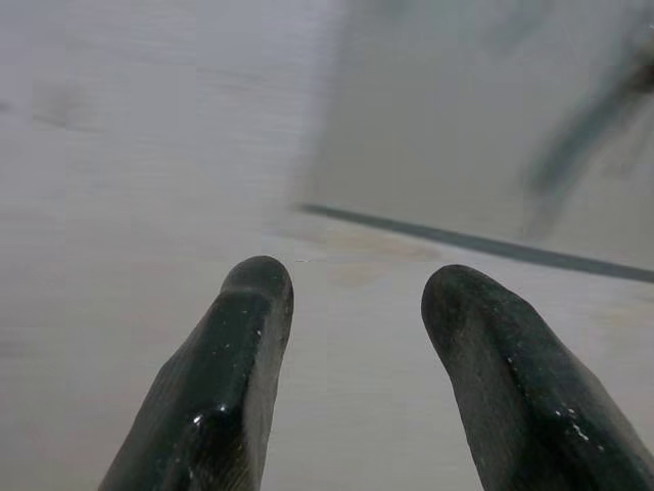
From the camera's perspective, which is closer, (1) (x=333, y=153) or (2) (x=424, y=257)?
(1) (x=333, y=153)

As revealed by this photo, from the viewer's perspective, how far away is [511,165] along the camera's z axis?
0.25m

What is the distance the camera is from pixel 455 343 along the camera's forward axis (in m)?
0.09

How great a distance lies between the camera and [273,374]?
0.08 m

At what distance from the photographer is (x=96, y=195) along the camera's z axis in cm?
25.7

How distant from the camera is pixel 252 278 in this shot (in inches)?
3.36

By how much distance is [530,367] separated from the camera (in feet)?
0.20

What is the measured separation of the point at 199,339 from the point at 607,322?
34.8 cm

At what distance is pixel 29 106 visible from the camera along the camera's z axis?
0.23m

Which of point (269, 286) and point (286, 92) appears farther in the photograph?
point (286, 92)

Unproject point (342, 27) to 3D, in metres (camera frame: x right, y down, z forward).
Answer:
(0.006, -0.112, 0.215)

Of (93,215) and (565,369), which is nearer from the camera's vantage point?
(565,369)

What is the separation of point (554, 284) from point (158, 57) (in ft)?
0.96

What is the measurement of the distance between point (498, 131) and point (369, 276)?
0.397 feet

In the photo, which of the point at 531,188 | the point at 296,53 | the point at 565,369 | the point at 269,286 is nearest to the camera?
the point at 565,369

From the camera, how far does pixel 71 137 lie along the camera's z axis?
0.784ft

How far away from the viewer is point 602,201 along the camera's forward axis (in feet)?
0.87

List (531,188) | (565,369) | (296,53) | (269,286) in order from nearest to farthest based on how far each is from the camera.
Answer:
(565,369) < (269,286) < (296,53) < (531,188)

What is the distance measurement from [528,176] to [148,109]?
0.23 m

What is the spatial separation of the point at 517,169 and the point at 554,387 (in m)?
0.22

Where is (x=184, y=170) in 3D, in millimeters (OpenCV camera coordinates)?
(-87, -44, 248)

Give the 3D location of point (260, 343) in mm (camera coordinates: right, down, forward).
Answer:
(-11, 16, 67)

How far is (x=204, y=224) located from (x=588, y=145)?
23.7 centimetres
